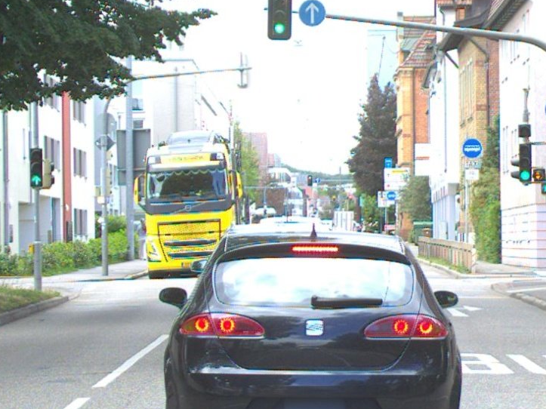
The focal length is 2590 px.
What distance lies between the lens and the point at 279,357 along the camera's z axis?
1430 cm

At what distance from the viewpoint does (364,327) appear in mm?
14216

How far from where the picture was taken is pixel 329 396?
14201mm

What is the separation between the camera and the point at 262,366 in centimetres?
1434

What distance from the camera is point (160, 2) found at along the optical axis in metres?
45.2

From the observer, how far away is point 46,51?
42.6 metres

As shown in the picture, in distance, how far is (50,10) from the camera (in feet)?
140
